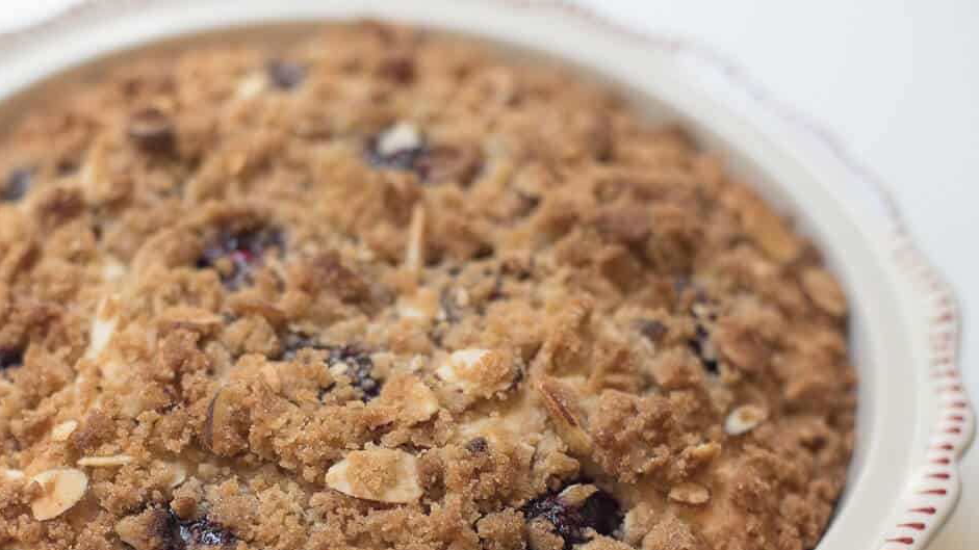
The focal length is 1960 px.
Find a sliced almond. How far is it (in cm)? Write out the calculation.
Location: (376, 476)
Edges: (325, 473), (418, 479)
Size in the image = √((418 − 325)² + (479 − 473)²) = 93 px
Actual size ≈ 2.0 cm
Depth = focal length × actual size / size in the image = 1960 × 2.0 / 93 = 42.2 cm
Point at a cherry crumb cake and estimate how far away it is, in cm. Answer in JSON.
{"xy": [349, 382], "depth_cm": 43.5}
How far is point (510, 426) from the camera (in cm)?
43.2
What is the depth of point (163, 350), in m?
0.436
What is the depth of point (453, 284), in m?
0.462
